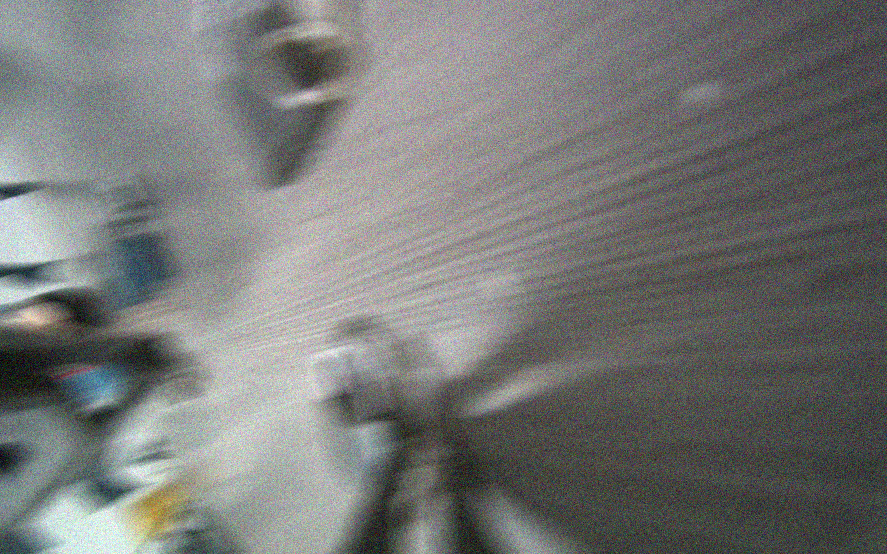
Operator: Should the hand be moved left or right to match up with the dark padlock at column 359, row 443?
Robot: Left
